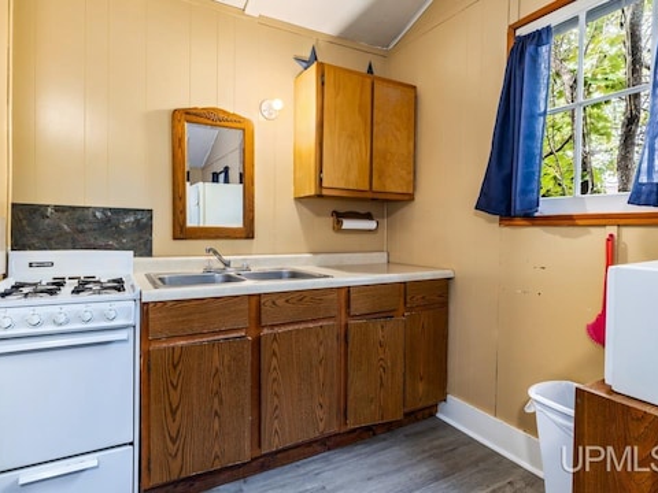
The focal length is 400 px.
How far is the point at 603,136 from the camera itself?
188cm

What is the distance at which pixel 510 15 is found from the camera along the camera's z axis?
2133 mm

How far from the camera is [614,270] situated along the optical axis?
1097 millimetres

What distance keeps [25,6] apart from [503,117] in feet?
8.14

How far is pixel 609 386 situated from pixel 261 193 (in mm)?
2024

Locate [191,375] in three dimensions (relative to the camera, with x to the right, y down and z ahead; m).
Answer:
(-0.59, 0.55, 1.67)

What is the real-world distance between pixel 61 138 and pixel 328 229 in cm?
168

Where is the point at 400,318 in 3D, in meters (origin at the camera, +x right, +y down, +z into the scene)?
(0.40, 0.41, 2.28)

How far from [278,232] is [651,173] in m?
1.91

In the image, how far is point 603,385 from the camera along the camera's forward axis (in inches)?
45.1

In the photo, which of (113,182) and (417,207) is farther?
(417,207)

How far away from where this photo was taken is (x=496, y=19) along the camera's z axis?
2206 mm

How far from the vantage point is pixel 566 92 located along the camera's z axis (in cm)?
201

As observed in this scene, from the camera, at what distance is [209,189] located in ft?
7.81

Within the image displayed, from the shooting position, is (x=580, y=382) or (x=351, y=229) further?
(x=351, y=229)

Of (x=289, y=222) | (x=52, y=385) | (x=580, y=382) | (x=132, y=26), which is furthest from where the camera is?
(x=289, y=222)

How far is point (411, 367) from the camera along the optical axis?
2.34 meters

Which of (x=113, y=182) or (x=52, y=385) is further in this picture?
(x=113, y=182)

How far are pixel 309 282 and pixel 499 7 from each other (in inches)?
71.0

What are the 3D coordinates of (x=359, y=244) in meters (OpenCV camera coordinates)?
(0.23, -0.01, 2.99)

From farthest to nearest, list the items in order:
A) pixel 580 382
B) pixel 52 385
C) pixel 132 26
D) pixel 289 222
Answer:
pixel 289 222, pixel 132 26, pixel 580 382, pixel 52 385

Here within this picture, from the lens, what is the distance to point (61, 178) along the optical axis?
2.03 metres

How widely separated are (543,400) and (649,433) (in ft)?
1.93
